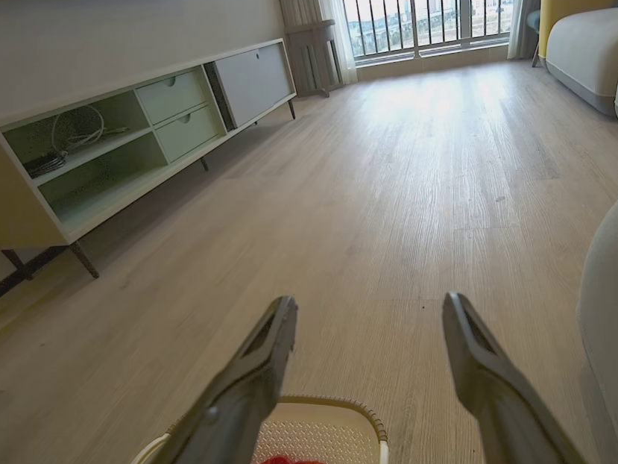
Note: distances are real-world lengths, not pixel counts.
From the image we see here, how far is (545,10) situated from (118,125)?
8.439ft

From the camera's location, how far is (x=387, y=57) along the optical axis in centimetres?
361.2

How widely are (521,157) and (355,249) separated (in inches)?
31.25

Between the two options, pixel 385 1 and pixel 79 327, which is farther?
pixel 385 1

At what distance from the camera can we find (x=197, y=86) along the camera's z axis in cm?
181.4

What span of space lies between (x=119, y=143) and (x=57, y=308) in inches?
23.36

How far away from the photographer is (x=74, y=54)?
1.73 m

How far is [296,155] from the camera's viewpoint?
2.00 meters

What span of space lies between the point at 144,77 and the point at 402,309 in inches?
52.92

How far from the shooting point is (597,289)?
426 mm

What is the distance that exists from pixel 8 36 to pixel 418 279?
5.639ft

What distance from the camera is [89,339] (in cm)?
103.5

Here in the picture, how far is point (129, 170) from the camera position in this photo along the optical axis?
5.555 ft

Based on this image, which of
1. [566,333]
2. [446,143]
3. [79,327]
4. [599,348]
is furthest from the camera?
[446,143]

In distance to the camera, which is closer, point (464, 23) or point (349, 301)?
point (349, 301)

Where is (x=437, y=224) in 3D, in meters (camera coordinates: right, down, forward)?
(0.383, -0.023, 1.062)

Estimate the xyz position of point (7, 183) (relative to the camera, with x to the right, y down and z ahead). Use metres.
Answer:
(-0.840, -0.133, 1.153)

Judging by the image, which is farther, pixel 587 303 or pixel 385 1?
pixel 385 1

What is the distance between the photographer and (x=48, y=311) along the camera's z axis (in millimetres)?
1233

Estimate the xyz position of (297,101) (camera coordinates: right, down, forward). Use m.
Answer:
(-0.090, -1.175, 3.433)

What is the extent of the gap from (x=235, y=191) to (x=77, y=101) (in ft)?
2.12

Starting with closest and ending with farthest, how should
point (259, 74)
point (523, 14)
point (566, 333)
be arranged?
1. point (566, 333)
2. point (259, 74)
3. point (523, 14)

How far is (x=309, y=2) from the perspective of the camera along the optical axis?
127.76 inches
